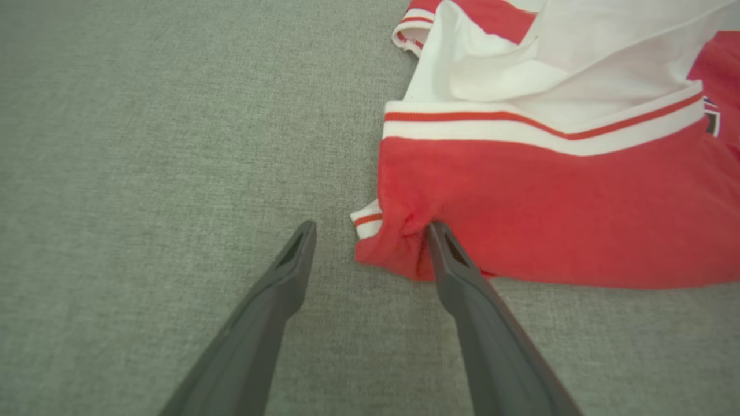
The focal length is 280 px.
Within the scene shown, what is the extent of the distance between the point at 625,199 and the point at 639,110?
41 mm

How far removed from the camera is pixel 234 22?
16.3cm

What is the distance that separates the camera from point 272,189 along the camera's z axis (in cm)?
11.3

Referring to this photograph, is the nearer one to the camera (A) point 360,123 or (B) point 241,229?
(B) point 241,229

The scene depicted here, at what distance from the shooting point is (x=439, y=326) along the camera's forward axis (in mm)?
98

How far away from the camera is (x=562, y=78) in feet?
0.388

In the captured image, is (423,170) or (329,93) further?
(329,93)

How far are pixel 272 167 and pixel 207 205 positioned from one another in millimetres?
28

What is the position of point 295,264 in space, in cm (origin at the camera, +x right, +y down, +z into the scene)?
(-2.1, 1.9, 8.3)

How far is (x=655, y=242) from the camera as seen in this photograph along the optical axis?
0.105 m

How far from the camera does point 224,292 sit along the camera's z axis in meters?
0.096

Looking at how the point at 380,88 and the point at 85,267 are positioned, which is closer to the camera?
the point at 85,267

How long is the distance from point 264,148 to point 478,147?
86 millimetres

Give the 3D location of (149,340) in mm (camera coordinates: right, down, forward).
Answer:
(-70, 45, 89)

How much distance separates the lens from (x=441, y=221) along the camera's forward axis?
0.331 ft

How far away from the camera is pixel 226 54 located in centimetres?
14.8

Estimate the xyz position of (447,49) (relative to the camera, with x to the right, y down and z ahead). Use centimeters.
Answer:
(3.3, -6.3, 11.7)

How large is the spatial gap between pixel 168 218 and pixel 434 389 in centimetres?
11.1

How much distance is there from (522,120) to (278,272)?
102 mm

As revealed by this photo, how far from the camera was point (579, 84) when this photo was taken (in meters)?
0.119

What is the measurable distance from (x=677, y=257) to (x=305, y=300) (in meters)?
0.142
